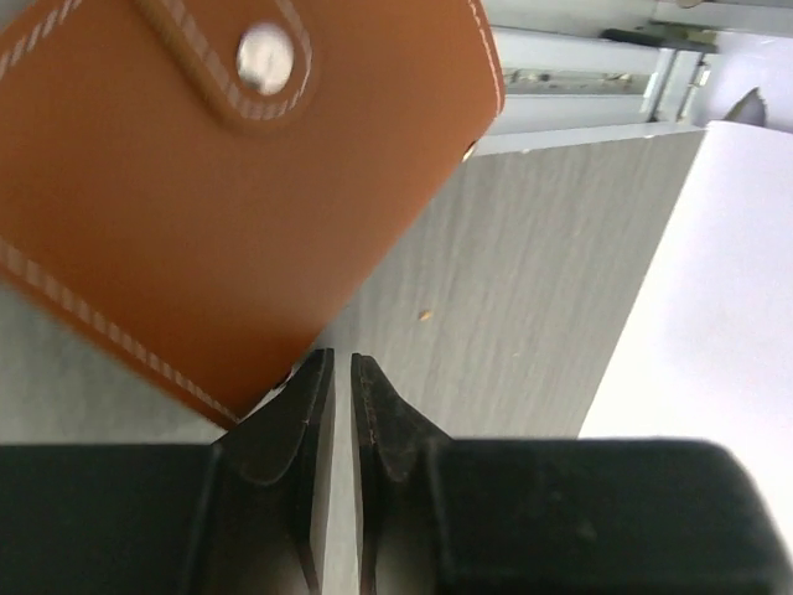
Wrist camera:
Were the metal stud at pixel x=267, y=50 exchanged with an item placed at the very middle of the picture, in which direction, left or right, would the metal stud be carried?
right
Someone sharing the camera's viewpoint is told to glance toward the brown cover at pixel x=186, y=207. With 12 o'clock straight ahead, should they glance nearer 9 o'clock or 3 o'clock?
9 o'clock
